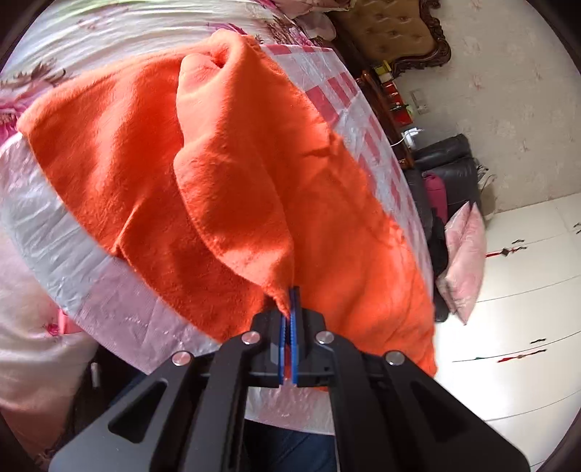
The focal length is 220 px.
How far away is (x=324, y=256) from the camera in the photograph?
0.534 feet

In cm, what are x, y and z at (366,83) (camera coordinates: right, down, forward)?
(34.9, -70.1, 79.2)

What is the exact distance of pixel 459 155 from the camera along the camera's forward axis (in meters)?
1.011

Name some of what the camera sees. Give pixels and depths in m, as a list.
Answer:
- checkered sheet (363, 120): 0.357 m
- orange pants (218, 174): 0.093 m

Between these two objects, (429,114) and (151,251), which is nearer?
(151,251)

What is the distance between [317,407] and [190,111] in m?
0.218

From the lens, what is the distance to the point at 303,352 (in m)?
0.074

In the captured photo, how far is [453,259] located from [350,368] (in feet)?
3.980

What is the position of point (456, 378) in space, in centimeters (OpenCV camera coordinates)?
(96.3, 80.7, 82.2)

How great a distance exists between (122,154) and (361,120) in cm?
38.1

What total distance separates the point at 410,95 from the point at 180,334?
159.1cm

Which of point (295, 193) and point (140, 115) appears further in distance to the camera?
point (295, 193)

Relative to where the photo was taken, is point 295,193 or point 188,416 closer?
point 188,416

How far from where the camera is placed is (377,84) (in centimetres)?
87.0

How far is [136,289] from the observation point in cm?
7.4

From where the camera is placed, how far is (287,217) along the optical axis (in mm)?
144

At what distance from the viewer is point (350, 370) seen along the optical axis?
0.197ft

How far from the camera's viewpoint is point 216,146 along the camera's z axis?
0.302 feet
